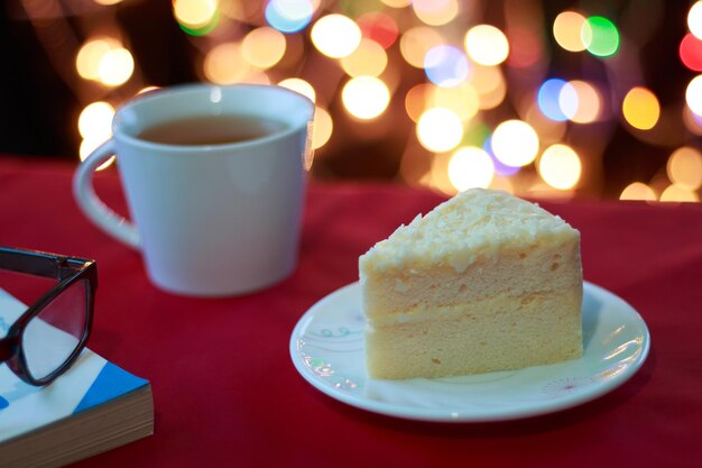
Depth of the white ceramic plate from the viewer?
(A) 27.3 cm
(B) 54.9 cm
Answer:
(B) 54.9 cm
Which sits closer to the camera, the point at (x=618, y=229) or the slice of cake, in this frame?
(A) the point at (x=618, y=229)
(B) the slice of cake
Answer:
(B) the slice of cake
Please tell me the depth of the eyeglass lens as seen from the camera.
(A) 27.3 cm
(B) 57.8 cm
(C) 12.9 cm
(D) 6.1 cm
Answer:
(B) 57.8 cm
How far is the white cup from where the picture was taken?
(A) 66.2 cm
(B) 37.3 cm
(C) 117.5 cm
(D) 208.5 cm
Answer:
(A) 66.2 cm
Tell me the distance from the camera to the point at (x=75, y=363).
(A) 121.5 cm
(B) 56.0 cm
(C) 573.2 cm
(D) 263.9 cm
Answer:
(B) 56.0 cm
